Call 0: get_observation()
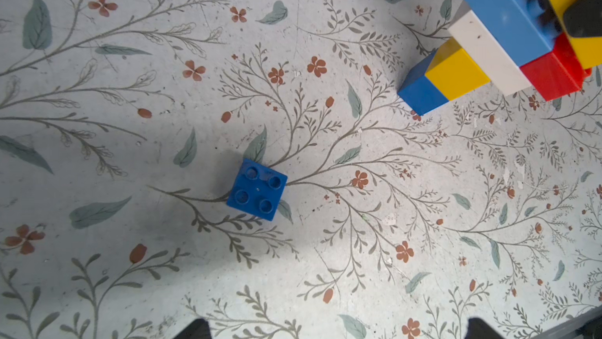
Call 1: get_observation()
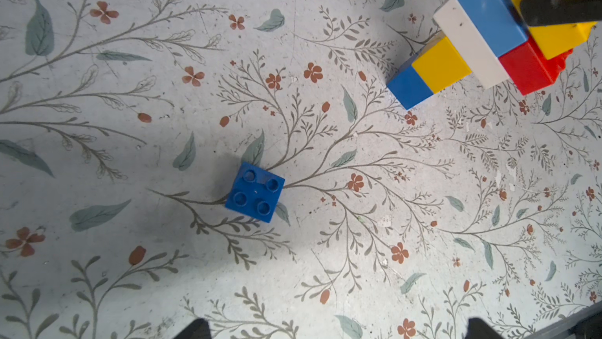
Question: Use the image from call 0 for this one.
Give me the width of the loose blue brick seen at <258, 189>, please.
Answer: 3.2cm.

